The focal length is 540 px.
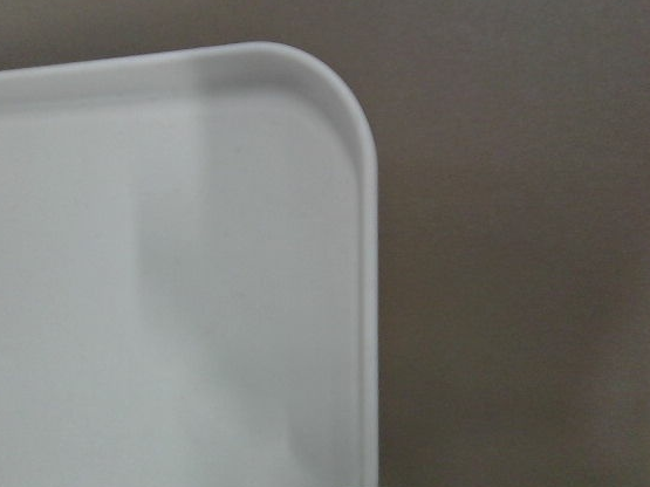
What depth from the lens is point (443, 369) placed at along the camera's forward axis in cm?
20.0

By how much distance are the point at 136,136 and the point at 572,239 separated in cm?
15.3

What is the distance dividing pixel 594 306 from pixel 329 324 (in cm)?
9.0

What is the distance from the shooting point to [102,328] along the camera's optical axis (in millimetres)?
193

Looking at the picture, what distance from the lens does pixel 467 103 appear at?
183 millimetres

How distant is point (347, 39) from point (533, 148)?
7.4 centimetres

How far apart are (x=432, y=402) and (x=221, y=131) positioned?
0.407ft

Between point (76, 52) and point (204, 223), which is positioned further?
point (76, 52)

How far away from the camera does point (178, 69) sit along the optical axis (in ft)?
0.584

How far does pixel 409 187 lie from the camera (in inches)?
7.58

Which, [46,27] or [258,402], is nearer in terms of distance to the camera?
[258,402]

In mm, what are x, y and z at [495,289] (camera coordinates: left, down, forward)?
(-60, 16, 191)

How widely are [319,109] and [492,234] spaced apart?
0.242 feet

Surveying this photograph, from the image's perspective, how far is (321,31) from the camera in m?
0.191

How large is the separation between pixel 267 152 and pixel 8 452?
149 mm

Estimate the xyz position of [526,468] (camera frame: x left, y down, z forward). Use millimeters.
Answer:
(-73, 82, 199)

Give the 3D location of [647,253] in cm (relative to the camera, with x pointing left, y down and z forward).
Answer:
(-10.6, 0.3, 17.8)

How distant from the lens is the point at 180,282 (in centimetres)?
18.7

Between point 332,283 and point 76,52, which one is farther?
point 76,52

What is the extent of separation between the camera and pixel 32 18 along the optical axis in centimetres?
21.7

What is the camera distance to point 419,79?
186 millimetres
